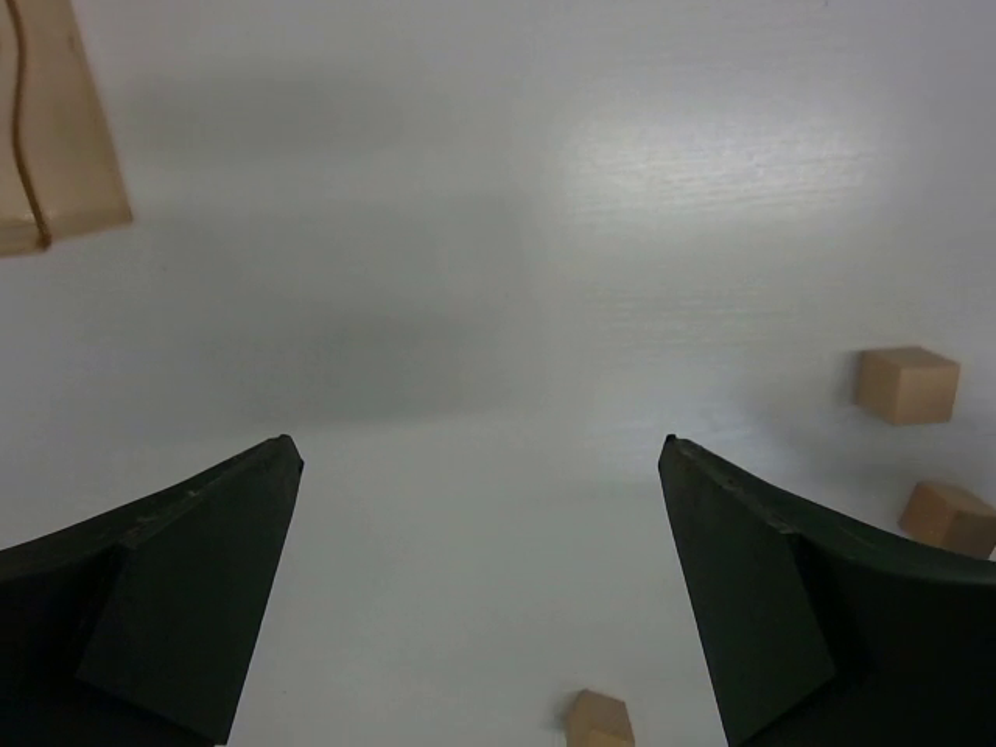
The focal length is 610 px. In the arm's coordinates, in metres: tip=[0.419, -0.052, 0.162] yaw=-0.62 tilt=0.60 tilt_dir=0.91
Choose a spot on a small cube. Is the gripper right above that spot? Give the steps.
Small cube: pixel (908, 385)
Going straight down, the gripper lands at: (477, 328)
Offset right in the image ≈ 0.199 m
Offset up in the image ≈ -0.022 m
Image right, in the arm's axes = (cos(yaw), sin(yaw)) = (cos(-0.62), sin(-0.62)) = (0.814, -0.581)
Image up, in the arm's axes = (-sin(yaw), cos(yaw)) = (0.581, 0.814)
Move = offset right × image right + offset up × image up = 0.199 × (0.814, -0.581) + (-0.022) × (0.581, 0.814) = (0.149, -0.134) m
Goal = tip + move = (0.419, -0.052) + (0.149, -0.134) = (0.568, -0.186) m
Length of the move = √(0.149² + (-0.134)²) = 0.200 m
Lined up (within 0.02 m)? 0.200 ≥ 0.02, so no
